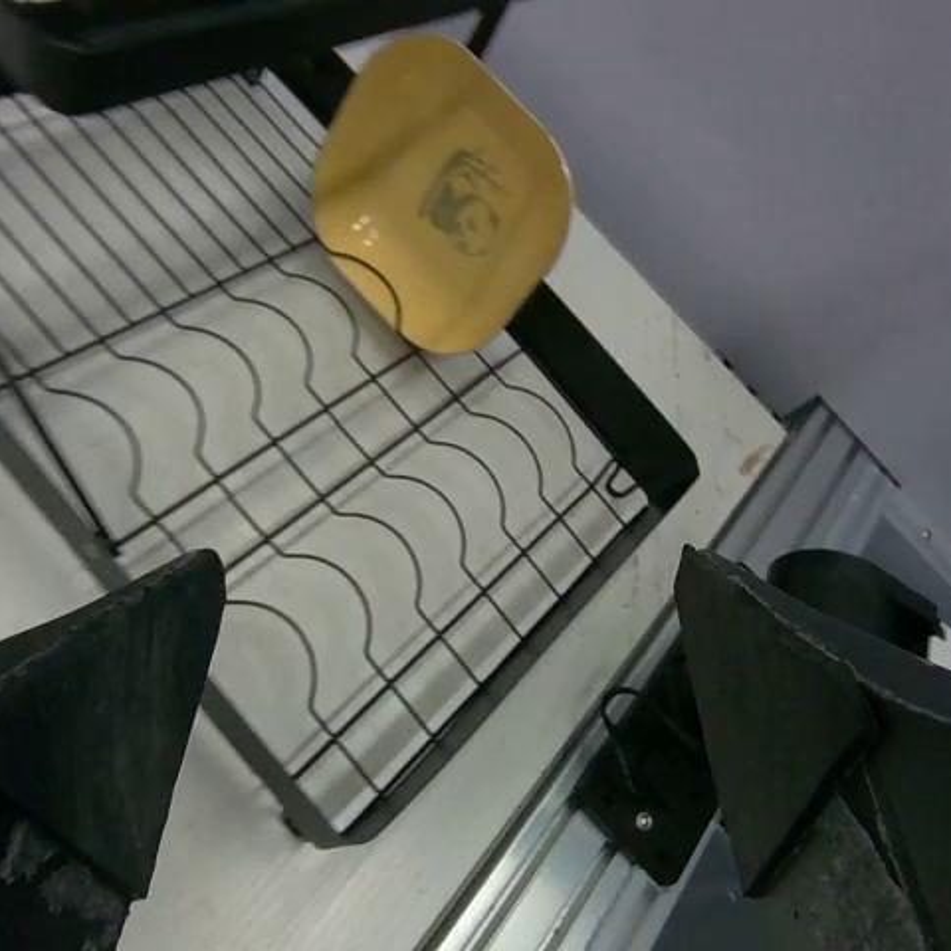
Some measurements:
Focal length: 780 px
Compared with panning right, does panning the camera left carry less or more chance of the dish rack @ (x=109, y=282) blocking the middle of the view? More
Is there more horizontal room between the dish rack @ (x=109, y=282) and the right edge of the photo than between it and the left edge? Yes
